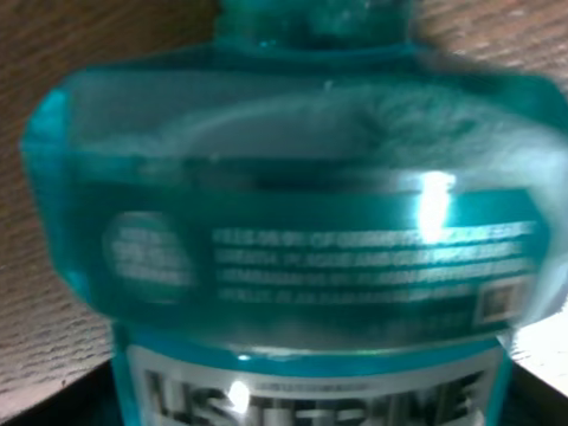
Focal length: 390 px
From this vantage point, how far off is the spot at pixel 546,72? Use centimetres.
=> approximately 6.7 cm
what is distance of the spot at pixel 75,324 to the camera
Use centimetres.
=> approximately 9.5 cm
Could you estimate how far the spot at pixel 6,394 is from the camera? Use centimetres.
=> approximately 10.6 cm
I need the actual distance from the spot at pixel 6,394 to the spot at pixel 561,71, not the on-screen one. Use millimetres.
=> approximately 149 mm
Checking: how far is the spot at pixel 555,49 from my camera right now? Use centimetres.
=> approximately 6.5 cm
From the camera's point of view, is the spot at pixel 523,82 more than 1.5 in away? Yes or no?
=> yes
